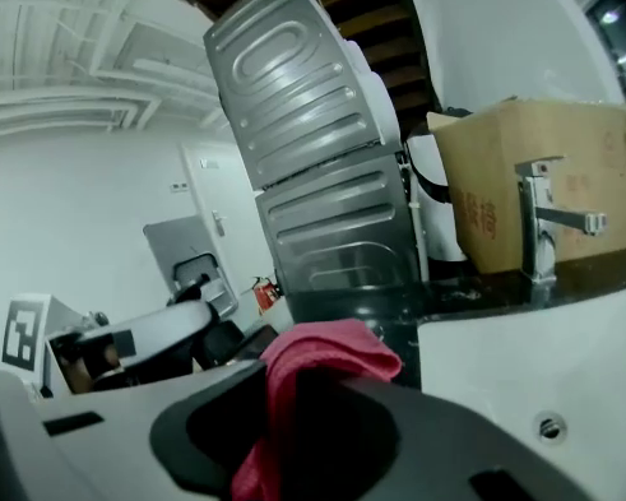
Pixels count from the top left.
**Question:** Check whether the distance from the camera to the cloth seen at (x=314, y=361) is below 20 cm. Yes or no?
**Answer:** yes

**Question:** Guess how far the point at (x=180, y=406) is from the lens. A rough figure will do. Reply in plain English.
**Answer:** The point at (x=180, y=406) appears at a camera distance of 4 cm.

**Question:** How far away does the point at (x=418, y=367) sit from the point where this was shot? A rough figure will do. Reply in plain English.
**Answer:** The estimated depth of the point at (x=418, y=367) from the camera is 17 cm.

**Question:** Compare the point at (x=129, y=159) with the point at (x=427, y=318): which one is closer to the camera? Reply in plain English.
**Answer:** Between the point at (x=129, y=159) and the point at (x=427, y=318), the one that comes first in depth is the point at (x=427, y=318).

